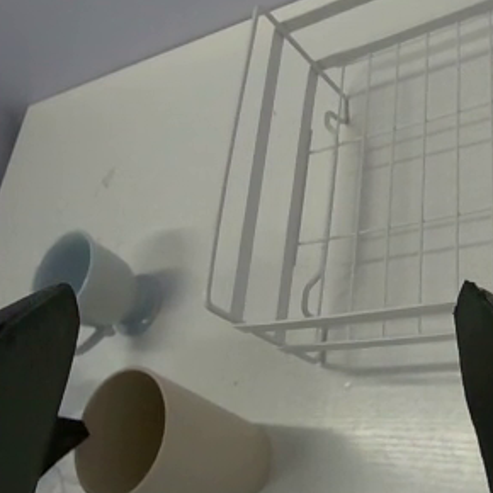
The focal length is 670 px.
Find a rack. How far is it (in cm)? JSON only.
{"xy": [444, 155], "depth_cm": 53.2}
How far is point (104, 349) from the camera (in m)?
0.679
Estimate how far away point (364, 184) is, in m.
0.568
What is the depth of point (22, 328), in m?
0.121
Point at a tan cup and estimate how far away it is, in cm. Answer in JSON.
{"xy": [175, 434], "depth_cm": 41.7}
